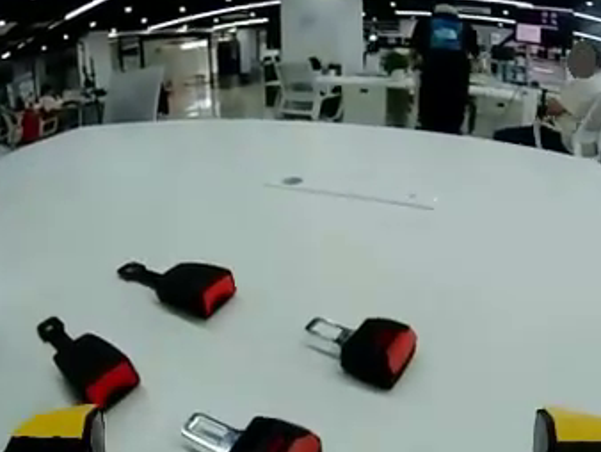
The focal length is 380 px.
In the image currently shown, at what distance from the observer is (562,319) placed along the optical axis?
0.307 metres

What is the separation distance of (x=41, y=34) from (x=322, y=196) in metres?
7.808

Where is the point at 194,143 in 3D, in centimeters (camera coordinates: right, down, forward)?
(-32.0, -25.4, 109.7)

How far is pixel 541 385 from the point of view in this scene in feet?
0.784

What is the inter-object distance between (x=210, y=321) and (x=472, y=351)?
0.239 m

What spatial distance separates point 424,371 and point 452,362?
28 millimetres

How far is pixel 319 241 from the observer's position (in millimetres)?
482

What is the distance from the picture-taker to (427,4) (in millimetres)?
5732

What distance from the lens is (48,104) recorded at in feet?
15.958

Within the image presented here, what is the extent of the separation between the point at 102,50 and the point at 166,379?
25.323 ft

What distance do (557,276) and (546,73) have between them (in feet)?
10.771

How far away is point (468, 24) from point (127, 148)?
256.7 cm

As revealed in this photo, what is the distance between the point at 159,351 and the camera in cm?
30.3

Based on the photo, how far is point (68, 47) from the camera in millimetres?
5750

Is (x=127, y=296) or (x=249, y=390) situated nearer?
(x=249, y=390)

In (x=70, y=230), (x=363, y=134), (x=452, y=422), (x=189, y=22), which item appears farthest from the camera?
(x=189, y=22)

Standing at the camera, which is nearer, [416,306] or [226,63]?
[416,306]

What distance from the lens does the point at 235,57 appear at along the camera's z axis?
6.178 metres

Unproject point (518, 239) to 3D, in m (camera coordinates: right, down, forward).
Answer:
(0.306, 0.015, 0.468)

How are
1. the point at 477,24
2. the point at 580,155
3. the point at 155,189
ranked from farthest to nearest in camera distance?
the point at 477,24
the point at 580,155
the point at 155,189

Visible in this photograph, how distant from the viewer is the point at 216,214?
0.576 m

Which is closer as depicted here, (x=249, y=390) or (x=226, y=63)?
(x=249, y=390)

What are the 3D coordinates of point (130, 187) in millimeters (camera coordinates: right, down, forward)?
(-354, -84, 730)
